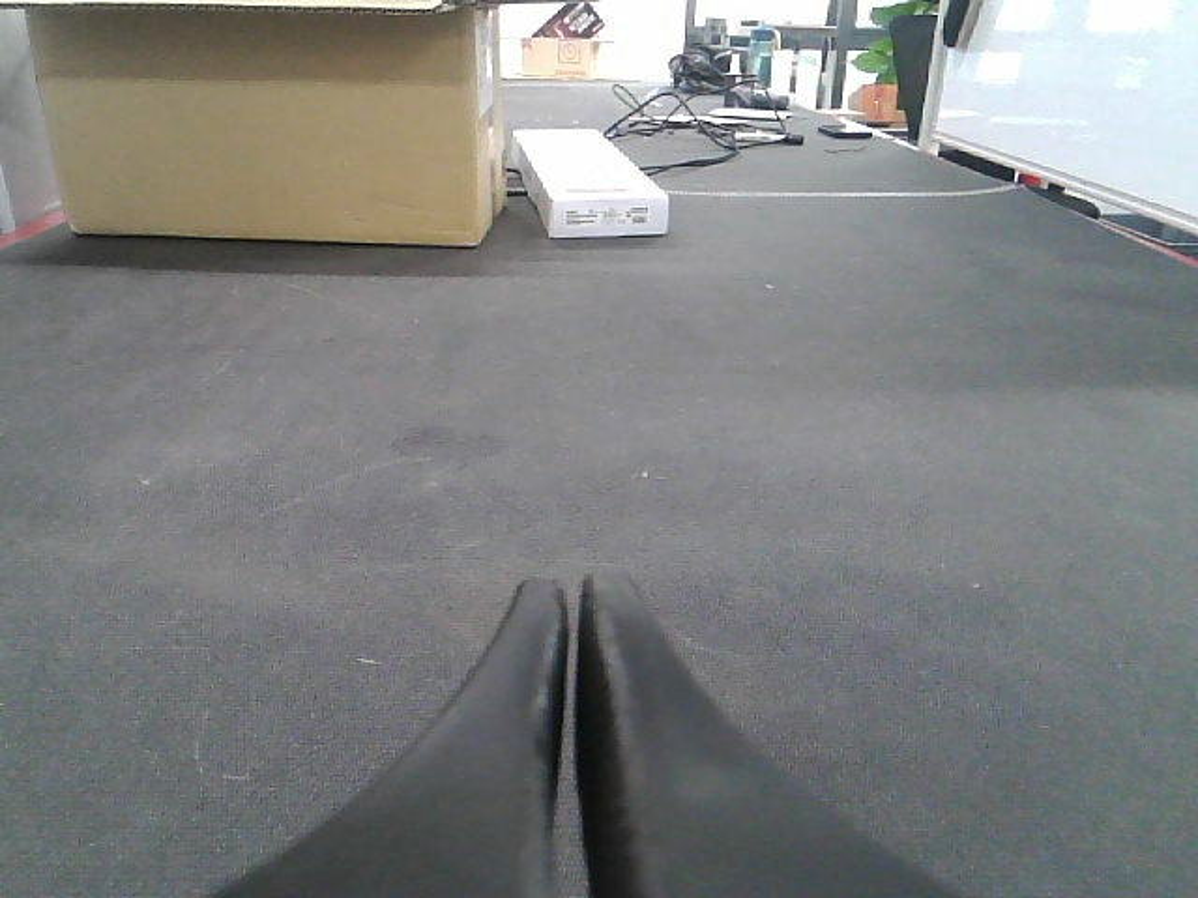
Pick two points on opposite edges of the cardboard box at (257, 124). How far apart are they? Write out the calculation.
Actual span ≈ 47.9 cm
Endpoints: (47, 124), (500, 124)
Span in pixels = 500 - 47 = 453 px
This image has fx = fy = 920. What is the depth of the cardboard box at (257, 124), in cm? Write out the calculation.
Distance from the camera = focal length * actual span / span in pixels = 920 * 47.9 / 453 = 97.3 cm
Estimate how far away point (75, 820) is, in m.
0.308
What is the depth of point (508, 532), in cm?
47.6
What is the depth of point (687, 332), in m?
0.777
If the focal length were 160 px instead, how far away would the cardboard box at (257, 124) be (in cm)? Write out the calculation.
Distance from the camera = focal length * actual span / span in pixels = 160 * 47.9 / 453 = 16.9 cm
